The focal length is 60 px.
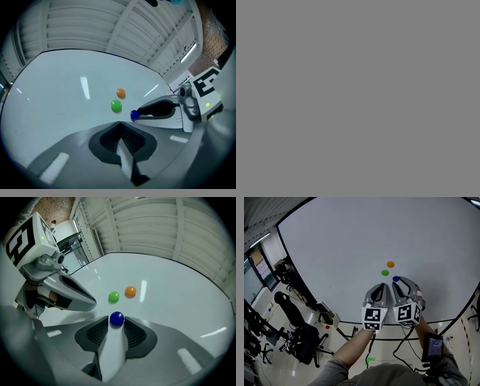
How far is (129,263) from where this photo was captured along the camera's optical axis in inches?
10.95

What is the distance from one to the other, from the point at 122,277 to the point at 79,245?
496.4 centimetres

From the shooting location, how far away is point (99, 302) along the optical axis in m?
0.15

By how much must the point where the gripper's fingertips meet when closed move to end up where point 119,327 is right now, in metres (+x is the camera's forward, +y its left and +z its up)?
(0.003, -0.011, -0.028)

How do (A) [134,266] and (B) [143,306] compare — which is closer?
(B) [143,306]

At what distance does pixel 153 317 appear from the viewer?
9.7 cm

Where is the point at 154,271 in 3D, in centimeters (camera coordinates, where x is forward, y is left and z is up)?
(19.2, -14.6, 7.3)

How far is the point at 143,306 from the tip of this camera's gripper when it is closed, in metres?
0.07

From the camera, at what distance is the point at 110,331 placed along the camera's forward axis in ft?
0.36

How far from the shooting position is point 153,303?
0.12 metres

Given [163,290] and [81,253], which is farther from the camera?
[81,253]

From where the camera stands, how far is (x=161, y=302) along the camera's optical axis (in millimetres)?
113

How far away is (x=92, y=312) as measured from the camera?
0.434 ft

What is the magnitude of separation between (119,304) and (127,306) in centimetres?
2.0

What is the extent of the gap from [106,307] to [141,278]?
5.83 inches

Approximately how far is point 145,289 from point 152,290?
0.065 feet

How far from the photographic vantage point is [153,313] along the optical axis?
0.10m

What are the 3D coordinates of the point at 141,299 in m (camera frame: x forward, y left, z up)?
(0.132, -0.061, -0.022)

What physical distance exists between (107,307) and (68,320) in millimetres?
134

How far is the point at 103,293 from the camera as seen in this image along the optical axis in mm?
172

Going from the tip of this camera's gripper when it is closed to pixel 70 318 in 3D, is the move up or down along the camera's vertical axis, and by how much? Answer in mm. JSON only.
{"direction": "down", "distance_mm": 36}

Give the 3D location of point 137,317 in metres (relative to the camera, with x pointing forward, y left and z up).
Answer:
(0.106, -0.041, -0.057)

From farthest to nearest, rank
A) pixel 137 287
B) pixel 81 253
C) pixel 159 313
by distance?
pixel 81 253
pixel 137 287
pixel 159 313

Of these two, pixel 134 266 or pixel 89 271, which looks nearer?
pixel 134 266

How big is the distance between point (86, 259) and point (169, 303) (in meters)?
5.18

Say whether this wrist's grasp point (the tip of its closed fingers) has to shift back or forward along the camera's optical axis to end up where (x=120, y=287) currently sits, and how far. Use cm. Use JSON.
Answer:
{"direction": "forward", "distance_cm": 6.5}

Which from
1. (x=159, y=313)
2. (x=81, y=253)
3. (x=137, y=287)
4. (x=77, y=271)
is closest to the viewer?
(x=159, y=313)
